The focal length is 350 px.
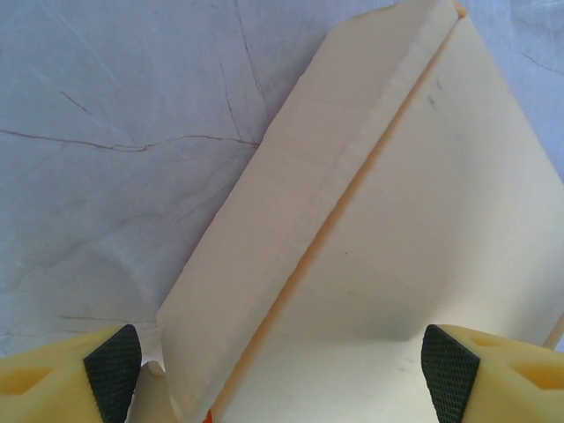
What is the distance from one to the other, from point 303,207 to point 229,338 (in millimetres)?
31

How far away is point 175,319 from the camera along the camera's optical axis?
0.092m

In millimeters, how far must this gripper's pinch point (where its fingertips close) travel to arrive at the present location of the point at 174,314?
30

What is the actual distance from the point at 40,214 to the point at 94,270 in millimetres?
20

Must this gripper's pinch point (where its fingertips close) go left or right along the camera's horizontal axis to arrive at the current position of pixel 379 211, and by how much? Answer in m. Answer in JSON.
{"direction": "right", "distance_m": 0.022}

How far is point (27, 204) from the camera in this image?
82mm

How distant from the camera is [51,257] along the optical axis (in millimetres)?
88

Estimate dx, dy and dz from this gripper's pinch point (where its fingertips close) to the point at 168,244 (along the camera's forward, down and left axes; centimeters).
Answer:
(0.8, -2.6, 3.2)

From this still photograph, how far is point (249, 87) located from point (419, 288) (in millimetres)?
72

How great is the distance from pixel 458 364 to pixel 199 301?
61mm

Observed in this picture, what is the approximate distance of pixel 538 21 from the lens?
5.70 inches

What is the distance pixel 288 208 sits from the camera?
75 mm

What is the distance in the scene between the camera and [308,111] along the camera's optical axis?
8.8cm

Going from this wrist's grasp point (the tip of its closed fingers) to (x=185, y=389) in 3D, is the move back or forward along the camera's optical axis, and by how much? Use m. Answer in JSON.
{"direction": "back", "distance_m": 0.019}

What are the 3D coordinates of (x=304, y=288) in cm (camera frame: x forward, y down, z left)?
(7.2, 1.6, -0.6)

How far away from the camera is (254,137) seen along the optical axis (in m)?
0.103

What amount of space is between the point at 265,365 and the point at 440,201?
5.7 centimetres

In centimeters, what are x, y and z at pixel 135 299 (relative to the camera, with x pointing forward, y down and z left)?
(10.2, 2.6, 4.2)

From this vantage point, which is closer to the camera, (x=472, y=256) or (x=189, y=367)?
(x=189, y=367)

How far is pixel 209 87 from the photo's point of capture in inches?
3.66

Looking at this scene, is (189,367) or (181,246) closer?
(189,367)

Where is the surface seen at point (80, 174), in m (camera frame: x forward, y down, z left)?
(0.085, -0.010, 0.049)

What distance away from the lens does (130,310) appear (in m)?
0.102

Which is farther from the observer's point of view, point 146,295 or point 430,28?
point 146,295

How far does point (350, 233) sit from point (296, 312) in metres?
0.020
